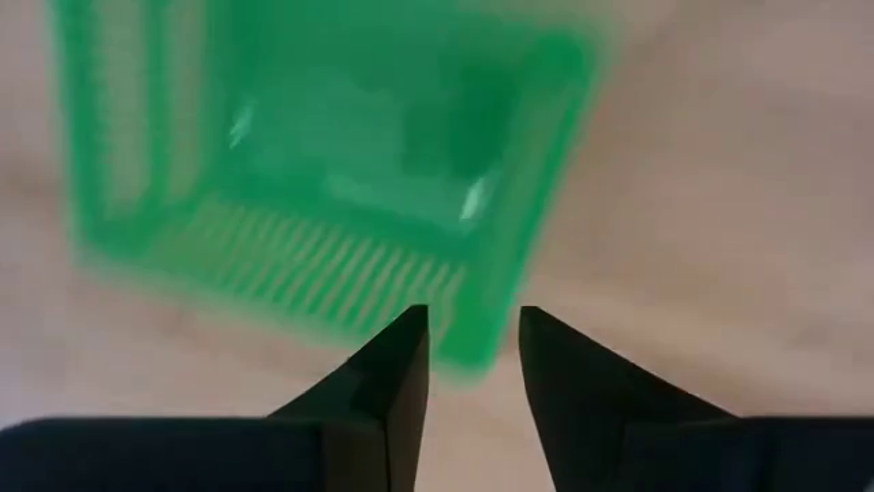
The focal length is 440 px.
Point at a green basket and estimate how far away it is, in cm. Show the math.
Location: (320, 142)
Edge pixels: (60, 74), (546, 205)
Size in the image = sqrt((546 - 60)^2 + (205 - 74)^2) = 503 px
True size ≈ 22.8 cm
Depth = focal length * true size / size in the image = 440 * 22.8 / 503 = 19.9 cm
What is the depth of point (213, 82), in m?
0.192
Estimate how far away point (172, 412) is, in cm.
28.5
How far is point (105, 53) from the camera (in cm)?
19.6
